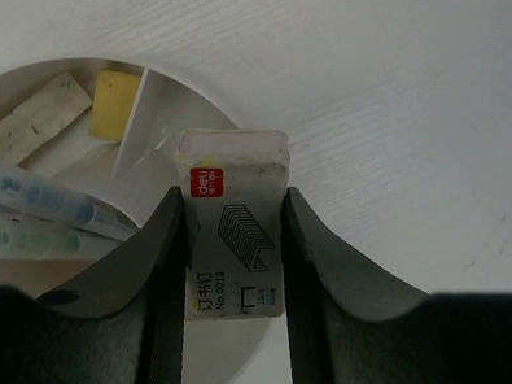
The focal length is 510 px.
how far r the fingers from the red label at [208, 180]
It measures 24 mm.
